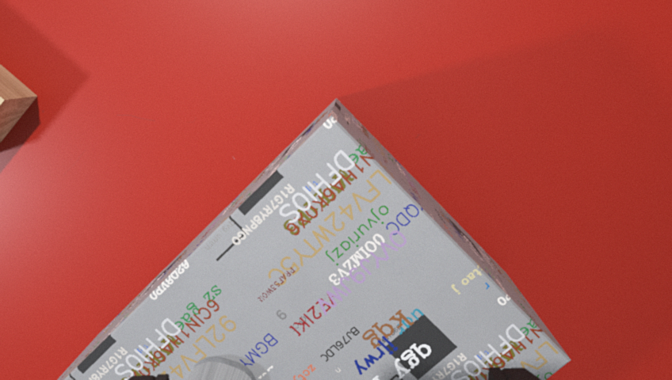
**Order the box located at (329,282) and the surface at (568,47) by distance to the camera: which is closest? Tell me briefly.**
The box located at (329,282) is closer to the camera.

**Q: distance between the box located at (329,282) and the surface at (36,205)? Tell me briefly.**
Just about 171 mm.

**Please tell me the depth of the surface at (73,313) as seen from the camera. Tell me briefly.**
The depth is 288 mm.

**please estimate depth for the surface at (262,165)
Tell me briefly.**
I'd say 268 mm.

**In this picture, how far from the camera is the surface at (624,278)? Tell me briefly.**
I'd estimate 278 mm.

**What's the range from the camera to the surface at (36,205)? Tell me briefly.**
Depth: 275 mm.

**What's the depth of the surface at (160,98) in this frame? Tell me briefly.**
That's 262 mm.

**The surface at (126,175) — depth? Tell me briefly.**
Estimated at 271 mm.

